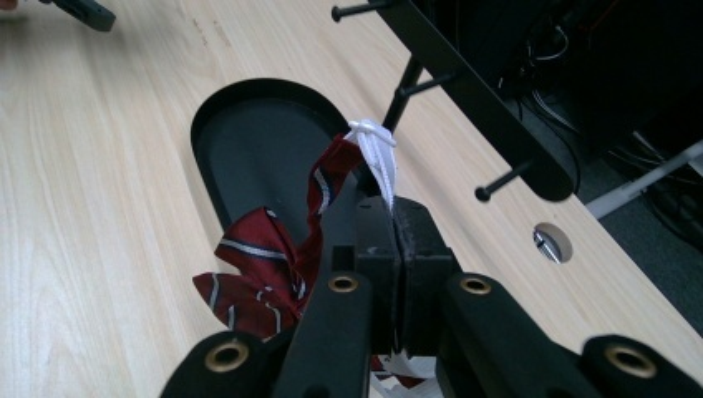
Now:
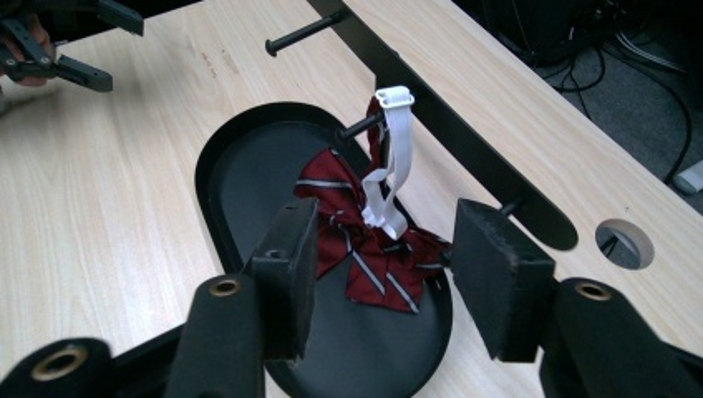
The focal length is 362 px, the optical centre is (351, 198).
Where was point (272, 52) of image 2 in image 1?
[336, 18]
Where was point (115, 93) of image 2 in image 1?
[92, 37]
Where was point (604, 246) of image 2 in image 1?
[538, 243]
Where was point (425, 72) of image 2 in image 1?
hidden
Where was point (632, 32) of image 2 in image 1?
[544, 92]
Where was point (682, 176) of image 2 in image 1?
hidden
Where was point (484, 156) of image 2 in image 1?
[509, 127]
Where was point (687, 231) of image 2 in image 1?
[594, 238]
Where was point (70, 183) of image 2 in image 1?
[34, 118]
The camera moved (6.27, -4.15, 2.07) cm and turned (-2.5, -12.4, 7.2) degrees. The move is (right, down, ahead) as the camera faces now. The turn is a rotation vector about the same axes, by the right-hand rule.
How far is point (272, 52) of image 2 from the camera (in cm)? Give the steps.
In image 1: (336, 18)
Lens distortion: small
With the camera's turn undone = (336, 18) rotated by (2.5, 12.4, -7.2) degrees = (391, -5)
Shift in x = 391 − 272 = 119 px
Pixels from centre = 391 − 351 = 40 px
Depth = (focal length × move right − pixels from centre × move ahead) / shift = (362 × 6.27 − 40 × 2.07) / 119 = (2269.74 − 82.8) / 119 = 2186.94 / 119 = 18.4 cm
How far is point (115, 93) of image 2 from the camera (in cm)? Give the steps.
In image 1: (92, 37)
Lens distortion: small
With the camera's turn undone = (92, 37) rotated by (2.5, 12.4, -7.2) degrees = (176, 65)
Shift in x = 176 − 115 = 61 px
Pixels from centre = 176 − 351 = -175 px
Depth = (focal length × move right − pixels from centre × move ahead) / shift = (362 × 6.27 − (-175) × 2.07) / 61 = (2269.74 − (-362.25)) / 61 = 2631.99 / 61 = 43.1 cm
